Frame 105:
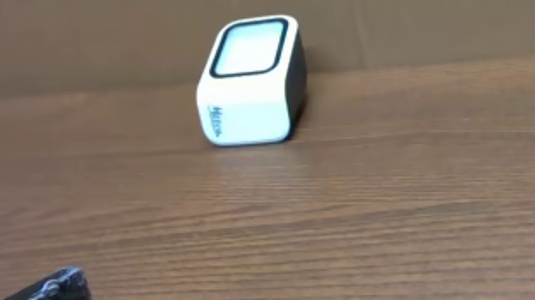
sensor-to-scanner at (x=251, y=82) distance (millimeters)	524
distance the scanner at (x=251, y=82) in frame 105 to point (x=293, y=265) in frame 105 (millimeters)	198
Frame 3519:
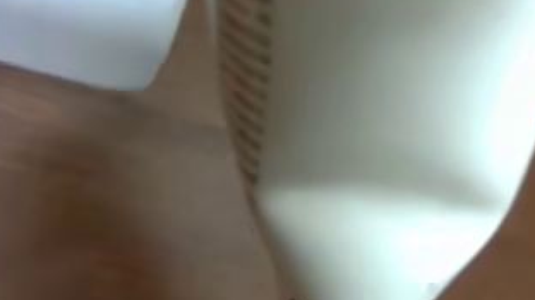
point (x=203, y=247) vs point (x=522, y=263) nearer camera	point (x=203, y=247)
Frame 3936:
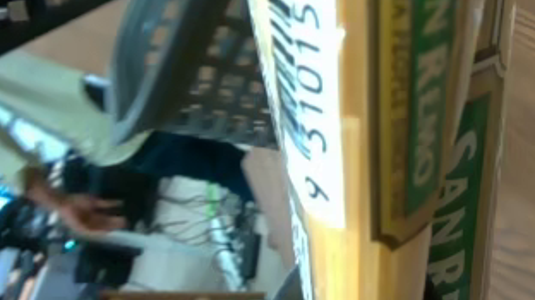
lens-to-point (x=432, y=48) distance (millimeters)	57
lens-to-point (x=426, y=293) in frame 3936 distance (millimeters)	81
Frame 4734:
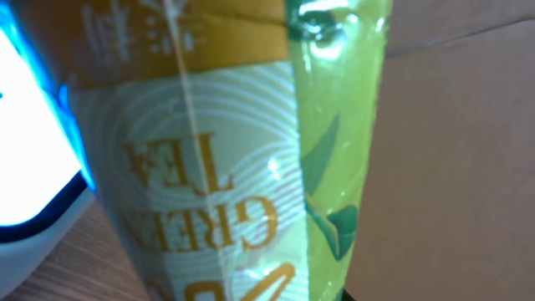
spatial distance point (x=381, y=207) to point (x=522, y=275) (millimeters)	219
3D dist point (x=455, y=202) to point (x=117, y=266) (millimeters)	303
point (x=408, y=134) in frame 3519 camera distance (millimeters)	66
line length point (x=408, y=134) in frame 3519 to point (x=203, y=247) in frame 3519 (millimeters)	198
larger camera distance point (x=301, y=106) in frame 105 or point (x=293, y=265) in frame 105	point (x=301, y=106) in frame 105
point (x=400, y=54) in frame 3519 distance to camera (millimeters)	61
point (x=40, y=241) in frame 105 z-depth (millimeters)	501
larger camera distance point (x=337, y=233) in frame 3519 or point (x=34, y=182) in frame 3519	point (x=34, y=182) in frame 3519
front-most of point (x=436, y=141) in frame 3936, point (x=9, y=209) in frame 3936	point (x=436, y=141) in frame 3936
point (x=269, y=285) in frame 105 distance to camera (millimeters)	378
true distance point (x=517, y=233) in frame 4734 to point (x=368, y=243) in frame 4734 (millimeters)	153
